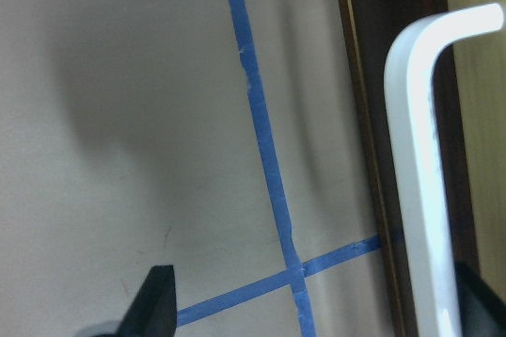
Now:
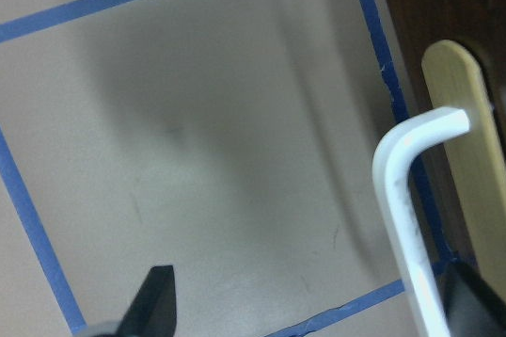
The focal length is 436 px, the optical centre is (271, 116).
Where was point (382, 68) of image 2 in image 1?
[241, 50]
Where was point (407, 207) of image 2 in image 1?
moved
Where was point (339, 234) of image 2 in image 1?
[173, 233]
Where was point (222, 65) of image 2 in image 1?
[44, 17]
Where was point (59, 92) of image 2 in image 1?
out of view
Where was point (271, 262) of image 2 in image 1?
[85, 259]
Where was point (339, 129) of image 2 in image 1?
[183, 112]
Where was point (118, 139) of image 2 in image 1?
out of view
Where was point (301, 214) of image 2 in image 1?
[128, 205]
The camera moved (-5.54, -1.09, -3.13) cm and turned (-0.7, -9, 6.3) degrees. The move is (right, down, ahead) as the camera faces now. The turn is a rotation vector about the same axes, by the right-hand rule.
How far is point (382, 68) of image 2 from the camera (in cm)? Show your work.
Same point in image 1: (241, 50)
Lens distortion: small
With the camera's turn undone = (241, 50) rotated by (0.7, 9, -6.3) degrees = (302, 44)
Shift in x = 302 - 382 = -80 px
Pixels from centre = 302 - 271 = 31 px
Depth = (focal length * move right - pixels from centre * move ahead) / shift = (436 * (-5.54) - 31 * (-3.13)) / (-80) = (-2415.44 - (-97.03)) / (-80) = -2318.41 / (-80) = 29.0 cm
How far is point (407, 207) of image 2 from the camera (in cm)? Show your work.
Same point in image 1: it moved, so can't triangulate
Estimated depth: about 16.4 cm
